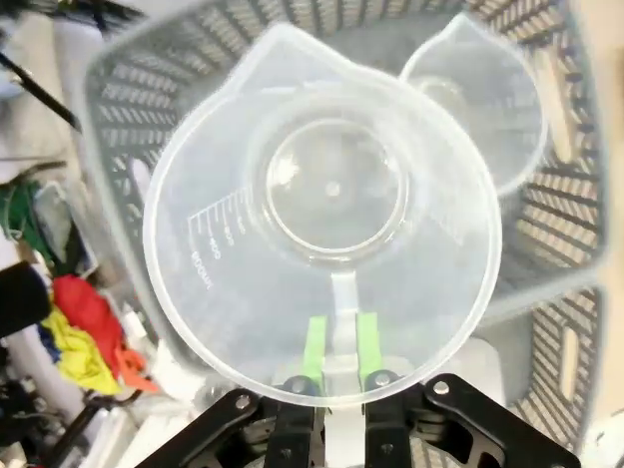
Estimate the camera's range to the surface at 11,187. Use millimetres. about 1093 mm
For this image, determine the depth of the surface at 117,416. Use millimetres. about 1473 mm
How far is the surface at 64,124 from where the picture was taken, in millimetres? about 1207 mm
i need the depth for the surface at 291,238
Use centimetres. about 18.7 cm
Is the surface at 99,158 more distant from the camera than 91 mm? yep
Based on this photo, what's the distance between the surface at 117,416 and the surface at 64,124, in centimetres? about 139.7 cm
